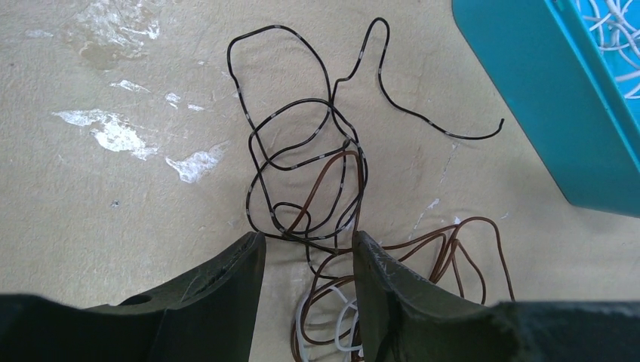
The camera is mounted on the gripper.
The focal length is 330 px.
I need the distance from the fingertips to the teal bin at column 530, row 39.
14.6 centimetres.
